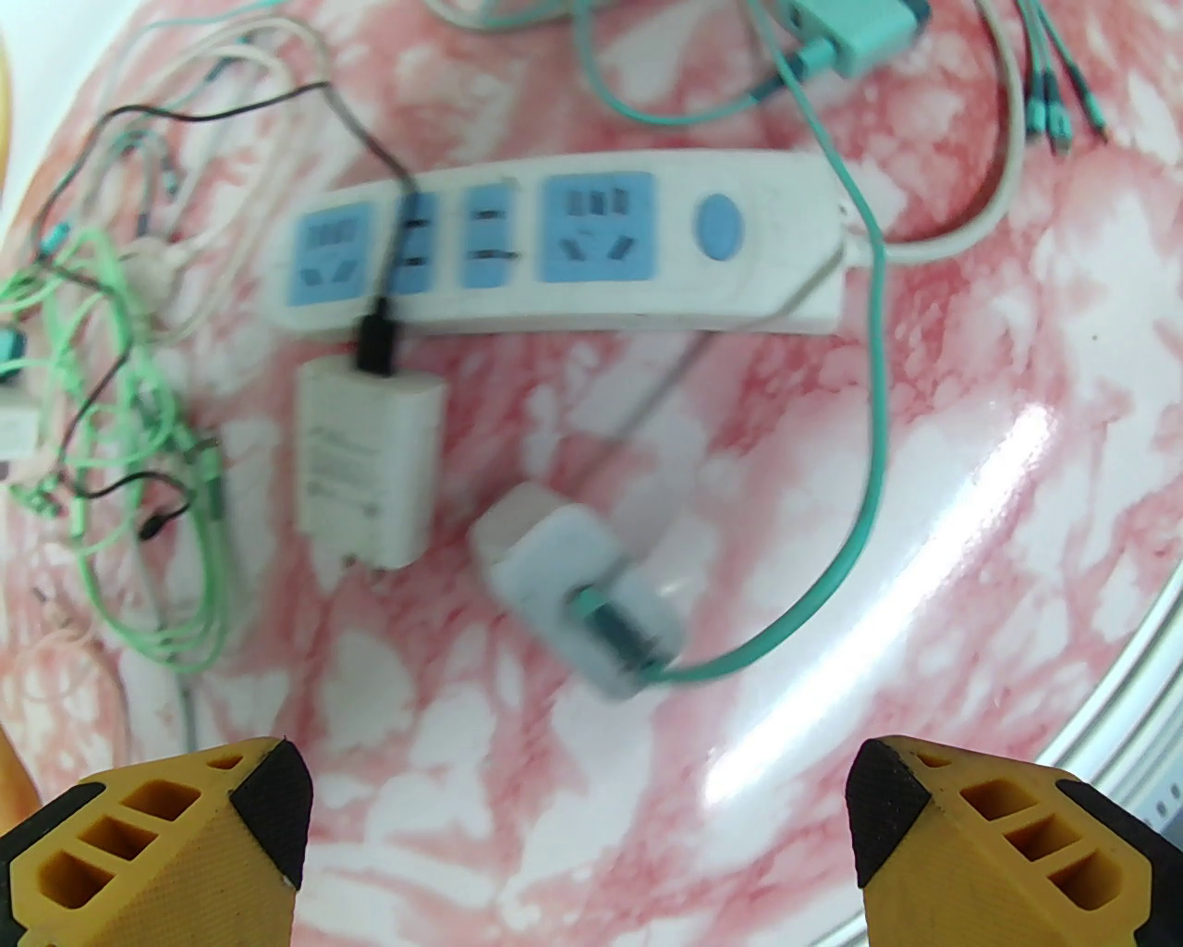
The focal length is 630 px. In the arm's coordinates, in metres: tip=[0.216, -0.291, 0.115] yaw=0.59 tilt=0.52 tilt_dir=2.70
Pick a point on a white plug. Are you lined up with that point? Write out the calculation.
White plug: at (578, 582)
Going straight down, the gripper lands at: (601, 671)
Error right in the picture ≈ -0.006 m
Error up in the picture ≈ 0.021 m
Picture right, in the arm's axes = (cos(yaw), sin(yaw)) = (cos(0.59), sin(0.59)) = (0.831, 0.556)
Picture up, in the arm's axes = (-sin(yaw), cos(yaw)) = (-0.556, 0.831)
Move = error right * picture right + error up * picture up = -0.006 * (0.831, 0.556) + 0.021 * (-0.556, 0.831) = (-0.017, 0.014) m
Goal = tip + move = (0.216, -0.291) + (-0.017, 0.014) = (0.199, -0.277) m
Distance to move = sqrt((-0.017)^2 + 0.014^2) = 0.022 m
Lined up (within 0.02 m)? 0.022 >= 0.02, so no
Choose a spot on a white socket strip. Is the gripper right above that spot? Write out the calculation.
White socket strip: at (593, 250)
Going straight down, the gripper lands at: (601, 671)
Error right in the picture ≈ -0.009 m
Error up in the picture ≈ 0.106 m
Picture right, in the arm's axes = (cos(yaw), sin(yaw)) = (cos(0.59), sin(0.59)) = (0.831, 0.556)
Picture up, in the arm's axes = (-sin(yaw), cos(yaw)) = (-0.556, 0.831)
Move = error right * picture right + error up * picture up = -0.009 * (0.831, 0.556) + 0.106 * (-0.556, 0.831) = (-0.066, 0.083) m
Goal = tip + move = (0.216, -0.291) + (-0.066, 0.083) = (0.150, -0.208) m
Distance to move = sqrt((-0.066)^2 + 0.083^2) = 0.106 m
Lined up (within 0.02 m)? 0.106 >= 0.02, so no
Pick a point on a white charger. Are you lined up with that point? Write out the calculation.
White charger: at (368, 467)
Going straight down, the gripper lands at: (601, 671)
Error right in the picture ≈ -0.077 m
Error up in the picture ≈ 0.045 m
Picture right, in the arm's axes = (cos(yaw), sin(yaw)) = (cos(0.59), sin(0.59)) = (0.831, 0.556)
Picture up, in the arm's axes = (-sin(yaw), cos(yaw)) = (-0.556, 0.831)
Move = error right * picture right + error up * picture up = -0.077 * (0.831, 0.556) + 0.045 * (-0.556, 0.831) = (-0.089, -0.005) m
Goal = tip + move = (0.216, -0.291) + (-0.089, -0.005) = (0.127, -0.296) m
Distance to move = sqrt((-0.089)^2 + (-0.005)^2) = 0.089 m
Lined up (within 0.02 m)? 0.089 >= 0.02, so no
